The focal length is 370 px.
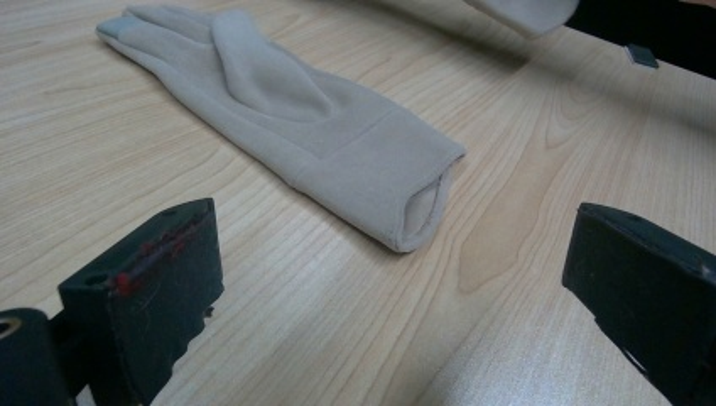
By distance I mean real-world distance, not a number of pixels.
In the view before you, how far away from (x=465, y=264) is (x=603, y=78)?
255 millimetres

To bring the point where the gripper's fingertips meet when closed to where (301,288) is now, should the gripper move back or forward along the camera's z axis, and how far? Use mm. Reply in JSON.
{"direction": "forward", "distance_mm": 21}

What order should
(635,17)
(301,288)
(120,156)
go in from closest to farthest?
(301,288) < (120,156) < (635,17)

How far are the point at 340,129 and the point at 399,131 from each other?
34 millimetres

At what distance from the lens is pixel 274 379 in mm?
111

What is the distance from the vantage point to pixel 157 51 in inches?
8.68

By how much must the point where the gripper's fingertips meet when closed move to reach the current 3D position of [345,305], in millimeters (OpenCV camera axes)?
(-15, 30, 19)

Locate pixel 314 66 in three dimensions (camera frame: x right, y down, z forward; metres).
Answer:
(-0.028, -0.092, 0.248)

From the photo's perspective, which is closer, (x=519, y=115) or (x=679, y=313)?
(x=679, y=313)

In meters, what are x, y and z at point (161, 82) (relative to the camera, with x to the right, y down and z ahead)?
(-0.114, -0.070, 0.212)

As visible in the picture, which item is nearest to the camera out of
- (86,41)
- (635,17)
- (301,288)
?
(301,288)

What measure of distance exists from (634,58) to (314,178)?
0.345m

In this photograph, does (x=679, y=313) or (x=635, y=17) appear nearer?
(x=679, y=313)

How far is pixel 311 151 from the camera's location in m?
0.187

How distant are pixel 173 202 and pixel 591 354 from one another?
6.80 inches

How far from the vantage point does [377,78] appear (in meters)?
0.250

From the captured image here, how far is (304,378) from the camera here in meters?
0.113

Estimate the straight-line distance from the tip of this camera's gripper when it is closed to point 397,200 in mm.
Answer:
58

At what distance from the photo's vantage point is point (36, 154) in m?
0.160

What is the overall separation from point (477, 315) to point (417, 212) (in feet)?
0.171

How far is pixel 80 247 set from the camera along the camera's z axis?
0.132 meters

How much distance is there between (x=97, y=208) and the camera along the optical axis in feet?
0.474

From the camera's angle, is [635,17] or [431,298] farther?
[635,17]

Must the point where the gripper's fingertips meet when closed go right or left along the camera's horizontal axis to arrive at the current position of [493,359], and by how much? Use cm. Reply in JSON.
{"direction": "right", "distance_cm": 3.7}

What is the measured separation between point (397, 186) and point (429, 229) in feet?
0.089

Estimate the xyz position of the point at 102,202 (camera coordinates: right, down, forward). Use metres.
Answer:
(-0.103, 0.000, 0.147)

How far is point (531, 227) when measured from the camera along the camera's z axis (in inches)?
6.80
